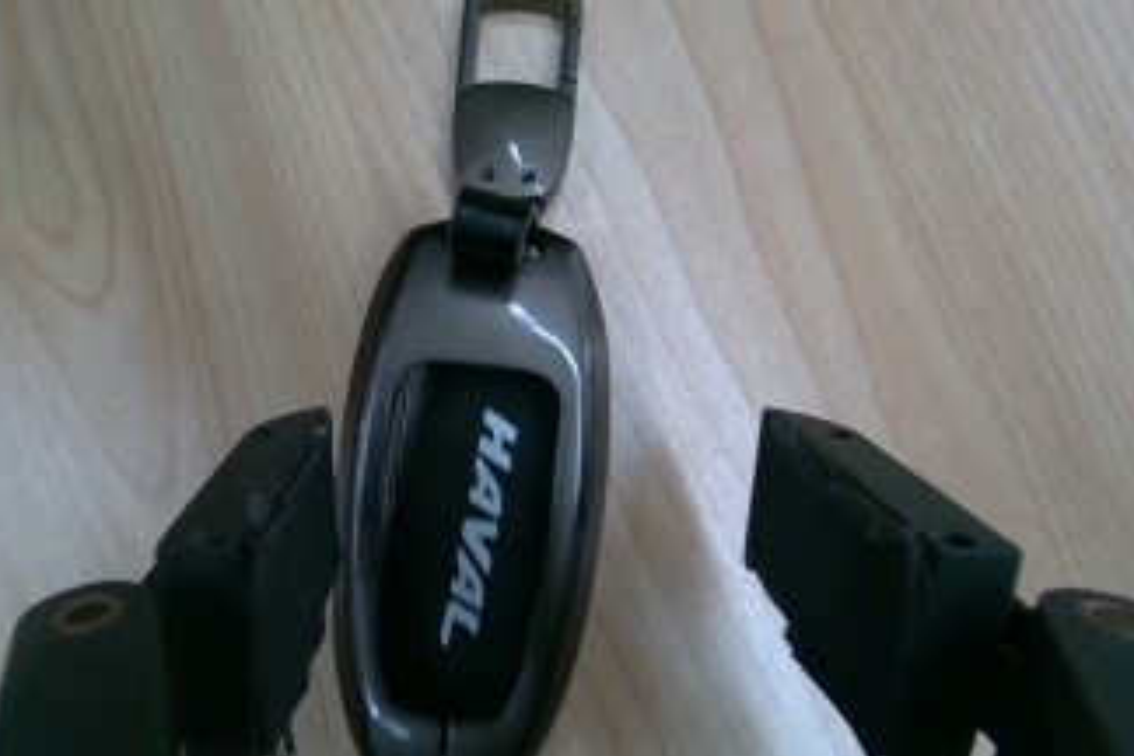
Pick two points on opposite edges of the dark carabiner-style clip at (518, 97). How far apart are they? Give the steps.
Physical size ~ 1.9 cm
Edges: (460, 93), (572, 102)
Size in pixels = sqrt((572 - 460)**2 + (102 - 93)**2) = 112 px
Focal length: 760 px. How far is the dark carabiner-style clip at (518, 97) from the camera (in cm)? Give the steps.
Depth = focal length * physical size / size in pixels = 760 * 1.9 / 112 = 12.9 cm
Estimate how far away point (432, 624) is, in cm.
11.7
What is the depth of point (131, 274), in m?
0.136
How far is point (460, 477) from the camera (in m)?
0.118
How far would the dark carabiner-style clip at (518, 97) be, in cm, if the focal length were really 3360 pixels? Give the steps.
Depth = focal length * physical size / size in pixels = 3360 * 1.9 / 112 = 57.0 cm
